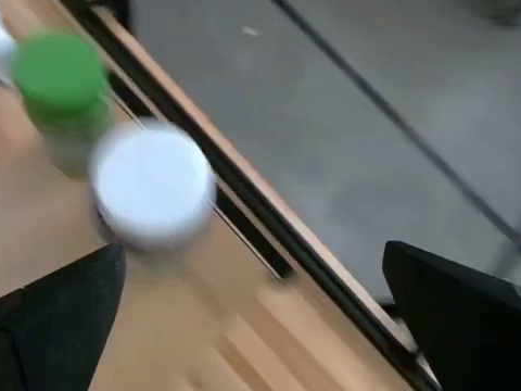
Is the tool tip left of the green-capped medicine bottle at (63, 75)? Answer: no
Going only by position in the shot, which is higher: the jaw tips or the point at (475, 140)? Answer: the point at (475, 140)
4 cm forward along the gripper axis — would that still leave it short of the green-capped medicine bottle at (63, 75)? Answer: yes
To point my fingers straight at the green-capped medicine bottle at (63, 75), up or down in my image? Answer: up
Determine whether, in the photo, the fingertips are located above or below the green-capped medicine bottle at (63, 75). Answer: below
